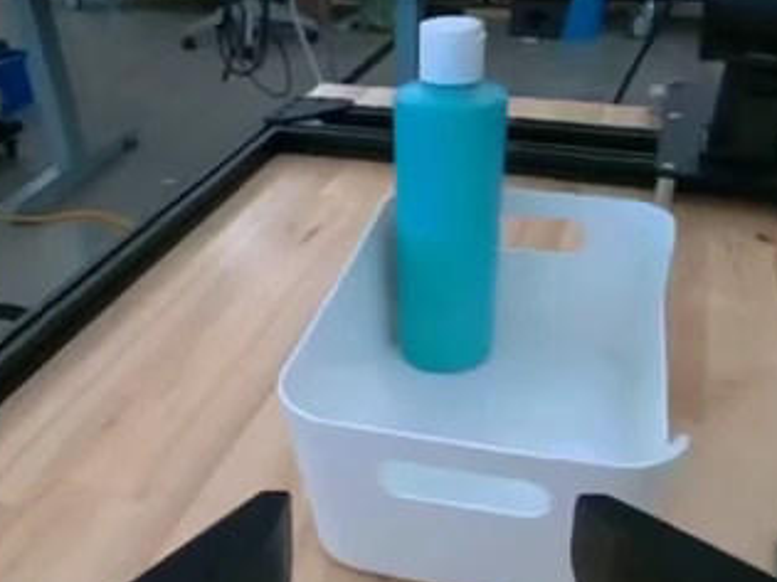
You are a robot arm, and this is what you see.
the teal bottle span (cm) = 16.2
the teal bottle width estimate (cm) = 4.6
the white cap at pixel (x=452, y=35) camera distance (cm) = 32.6
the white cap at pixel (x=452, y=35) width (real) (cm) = 2.7
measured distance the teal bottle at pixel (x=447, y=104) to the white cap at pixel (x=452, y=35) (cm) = 2.8
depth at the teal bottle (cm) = 33.0
